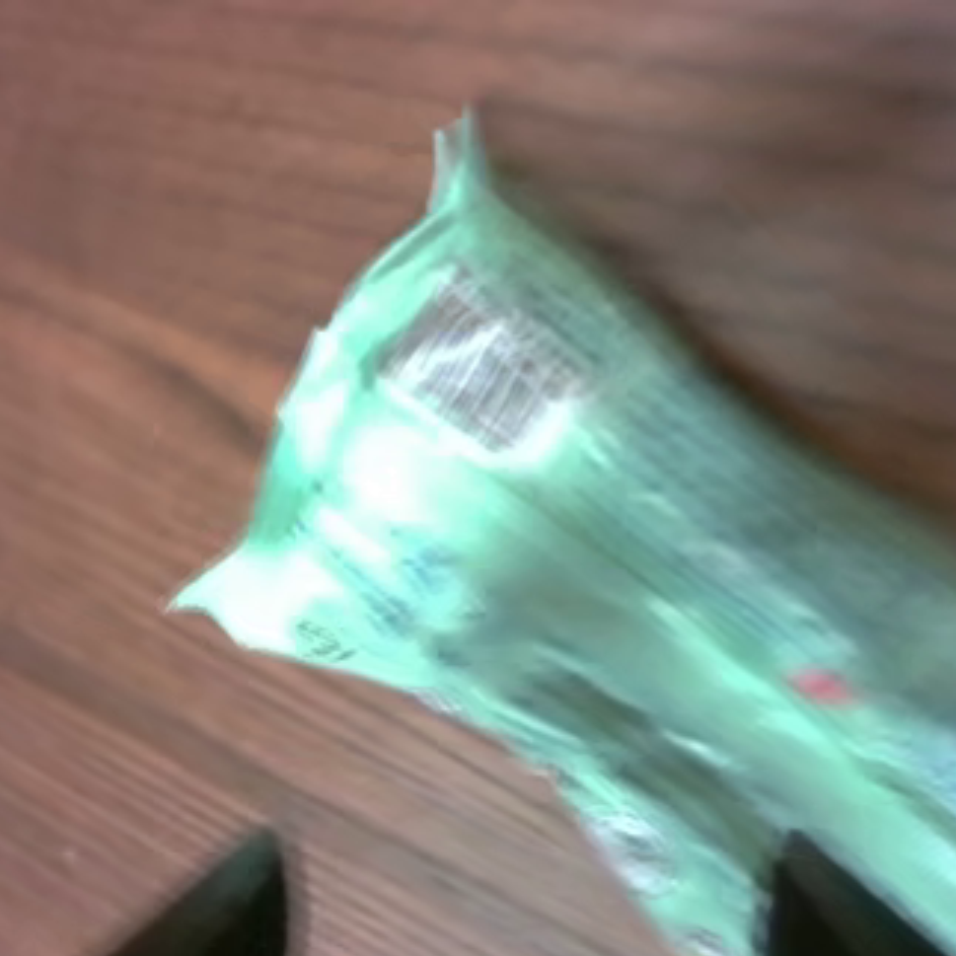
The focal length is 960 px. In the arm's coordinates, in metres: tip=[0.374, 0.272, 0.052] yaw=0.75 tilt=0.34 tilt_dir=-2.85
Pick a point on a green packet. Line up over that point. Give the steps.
Green packet: pixel (549, 546)
Spot straight below the gripper: (608, 716)
Error right in the image ≈ -0.007 m
Error up in the image ≈ 0.025 m
Image right, in the arm's axes = (cos(yaw), sin(yaw)) = (cos(0.75), sin(0.75)) = (0.732, 0.682)
Image up, in the arm's axes = (-sin(yaw), cos(yaw)) = (-0.682, 0.732)
Move = error right · image right + error up · image up = -0.007 · (0.732, 0.682) + 0.025 · (-0.682, 0.732) = (-0.022, 0.014) m
New position = tip + move = (0.374, 0.272) + (-0.022, 0.014) = (0.352, 0.286) m
Distance to move = √((-0.022)² + 0.014²) = 0.026 m
Already lined up (within 0.02 m)? 0.026 ≥ 0.02, so no
